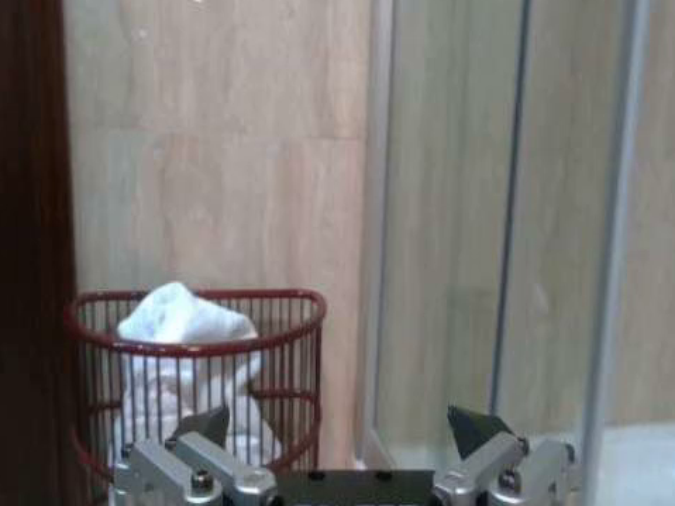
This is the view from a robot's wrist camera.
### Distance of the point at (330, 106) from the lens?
Approximately 29.7 inches.

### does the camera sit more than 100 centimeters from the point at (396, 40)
No.

